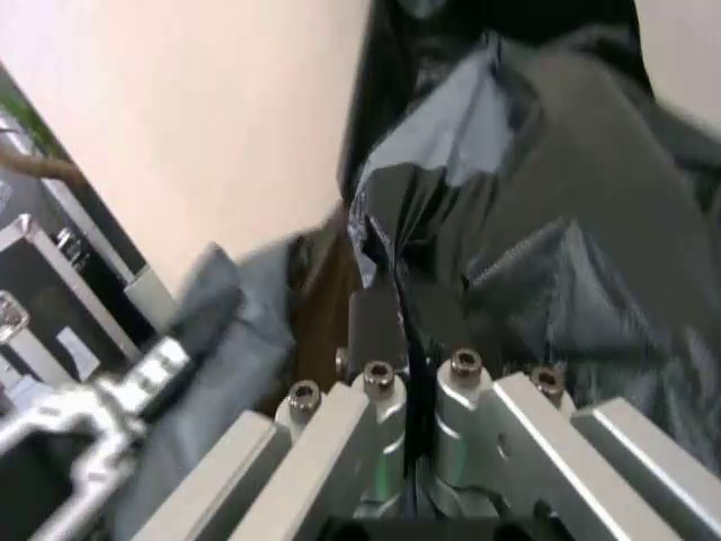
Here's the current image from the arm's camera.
Can you tell if point <347, 65> is closer to the camera than point <242, 339>?
No.
Which is further off, point <36, 470> or point <201, 194>?
Point <201, 194>.
Say which is more distant from the camera: point <694, 79> or point <156, 61>.
Point <156, 61>.
What is the depth value of point <59, 319>?
Approximately 35.1 in.
